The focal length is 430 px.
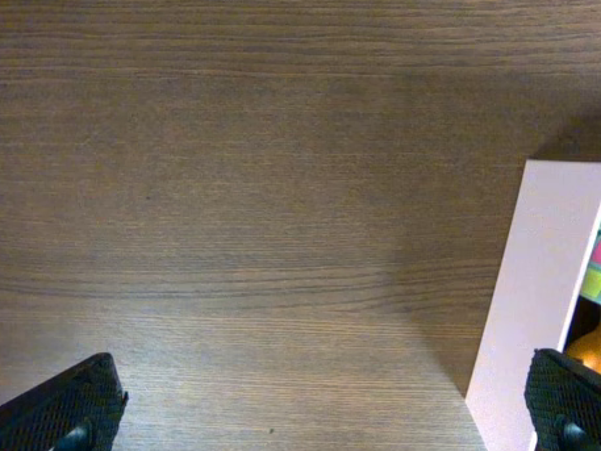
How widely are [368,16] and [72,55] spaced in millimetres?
212

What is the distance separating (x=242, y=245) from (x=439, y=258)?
14.5 centimetres

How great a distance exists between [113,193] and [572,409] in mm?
321

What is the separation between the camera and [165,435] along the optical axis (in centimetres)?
35.6

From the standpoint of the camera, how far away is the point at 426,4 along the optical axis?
277 mm

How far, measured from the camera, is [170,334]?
1.118 feet

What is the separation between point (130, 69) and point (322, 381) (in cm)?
27.2

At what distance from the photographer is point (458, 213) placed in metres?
0.297

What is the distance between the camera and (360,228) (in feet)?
1.010

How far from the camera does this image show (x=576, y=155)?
280 mm

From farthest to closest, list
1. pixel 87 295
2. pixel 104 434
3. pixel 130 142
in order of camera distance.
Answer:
pixel 87 295 > pixel 130 142 > pixel 104 434

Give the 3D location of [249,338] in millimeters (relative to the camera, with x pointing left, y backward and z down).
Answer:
(39, -333, 87)

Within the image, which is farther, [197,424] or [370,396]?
[197,424]

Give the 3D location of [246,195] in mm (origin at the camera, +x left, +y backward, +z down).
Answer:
(39, -315, -22)

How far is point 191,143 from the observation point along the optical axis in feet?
1.030

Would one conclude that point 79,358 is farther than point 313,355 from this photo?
Yes

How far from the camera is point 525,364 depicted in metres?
0.231

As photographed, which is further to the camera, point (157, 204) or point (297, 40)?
point (157, 204)

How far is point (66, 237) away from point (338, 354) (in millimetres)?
227

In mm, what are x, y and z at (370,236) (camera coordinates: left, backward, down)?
(-51, -308, 8)

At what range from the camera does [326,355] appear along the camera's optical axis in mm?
327

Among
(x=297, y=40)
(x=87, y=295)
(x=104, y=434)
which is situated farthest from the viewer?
(x=87, y=295)

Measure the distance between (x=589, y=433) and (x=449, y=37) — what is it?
268 millimetres
